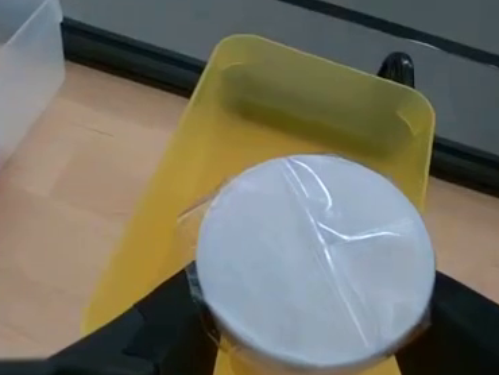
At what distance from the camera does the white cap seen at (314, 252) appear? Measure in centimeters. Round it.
8 cm
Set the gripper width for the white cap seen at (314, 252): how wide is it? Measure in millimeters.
43 mm
